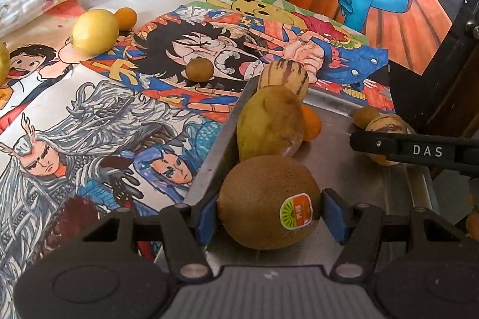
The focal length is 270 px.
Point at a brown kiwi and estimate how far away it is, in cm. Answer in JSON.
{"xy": [256, 206], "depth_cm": 11.9}
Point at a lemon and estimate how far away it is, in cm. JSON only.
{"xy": [96, 30], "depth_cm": 21.5}
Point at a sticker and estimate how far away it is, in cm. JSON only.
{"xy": [296, 211], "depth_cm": 12.1}
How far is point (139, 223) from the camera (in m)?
0.087
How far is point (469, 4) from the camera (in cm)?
64.3
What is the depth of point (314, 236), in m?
0.168
